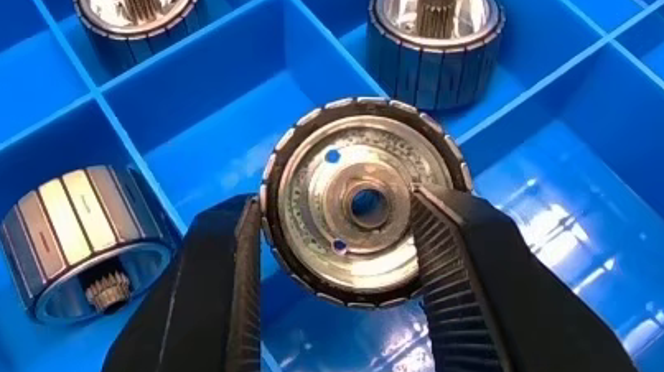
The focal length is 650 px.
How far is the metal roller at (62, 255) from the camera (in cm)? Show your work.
Physical span ≈ 3.1 cm
Endpoints: (13, 280), (153, 210)
Span in pixels = √((153 - 13)² + (280 - 210)²) = 157 px
Distance = focal length · physical span / span in pixels = 650 · 3.1 / 157 = 12.8 cm
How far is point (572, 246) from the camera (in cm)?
15.6
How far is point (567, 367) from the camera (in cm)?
6.2
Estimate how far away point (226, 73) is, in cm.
16.7
